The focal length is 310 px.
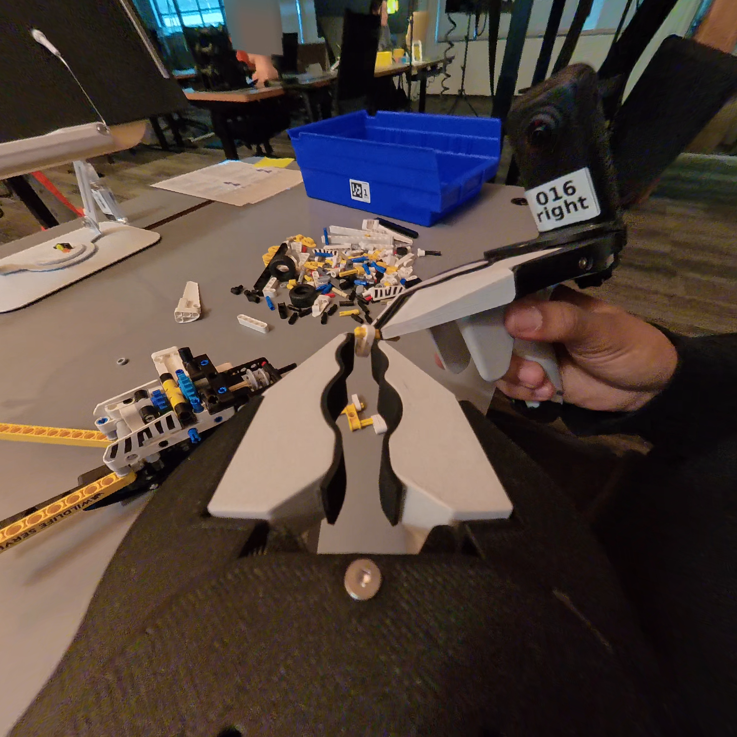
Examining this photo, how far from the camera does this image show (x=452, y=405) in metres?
0.09

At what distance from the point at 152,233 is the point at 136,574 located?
585 mm

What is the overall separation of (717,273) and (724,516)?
2.20 metres

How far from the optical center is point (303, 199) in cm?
57.9

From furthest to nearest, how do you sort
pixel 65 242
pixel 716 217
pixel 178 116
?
pixel 178 116
pixel 716 217
pixel 65 242

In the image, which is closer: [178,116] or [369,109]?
[369,109]

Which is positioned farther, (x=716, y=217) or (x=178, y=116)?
(x=178, y=116)

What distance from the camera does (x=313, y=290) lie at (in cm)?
34.3

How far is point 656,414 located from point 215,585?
0.909ft

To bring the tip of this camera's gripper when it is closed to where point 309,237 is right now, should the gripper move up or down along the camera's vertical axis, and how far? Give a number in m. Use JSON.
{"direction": "up", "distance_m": 0.184}

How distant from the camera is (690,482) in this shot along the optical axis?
0.665 ft

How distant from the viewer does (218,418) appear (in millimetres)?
201

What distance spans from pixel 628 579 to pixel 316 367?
217 mm

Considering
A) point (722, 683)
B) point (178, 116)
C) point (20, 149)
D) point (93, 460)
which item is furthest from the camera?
point (178, 116)

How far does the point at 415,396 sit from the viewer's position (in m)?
0.10

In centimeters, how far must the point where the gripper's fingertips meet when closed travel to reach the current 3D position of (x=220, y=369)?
13.8

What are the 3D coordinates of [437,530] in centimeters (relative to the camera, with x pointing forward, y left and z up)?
(6.1, -1.4, -3.2)

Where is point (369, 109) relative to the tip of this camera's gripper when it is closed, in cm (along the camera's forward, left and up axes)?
(211.6, -0.7, 188.5)

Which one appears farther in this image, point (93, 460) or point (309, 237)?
point (309, 237)

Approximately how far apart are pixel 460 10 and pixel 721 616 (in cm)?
206.1

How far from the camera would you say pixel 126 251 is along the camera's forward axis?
0.45 meters

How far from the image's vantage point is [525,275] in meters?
0.14

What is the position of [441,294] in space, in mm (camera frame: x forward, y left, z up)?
(141, -33, 33)

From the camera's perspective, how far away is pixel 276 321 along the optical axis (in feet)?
1.08

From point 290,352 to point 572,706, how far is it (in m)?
0.28

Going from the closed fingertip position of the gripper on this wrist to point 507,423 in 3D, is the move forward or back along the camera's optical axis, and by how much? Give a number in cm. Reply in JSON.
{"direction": "forward", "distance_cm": 12.2}

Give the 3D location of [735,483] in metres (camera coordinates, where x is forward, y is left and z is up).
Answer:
(0.182, -0.216, -0.068)
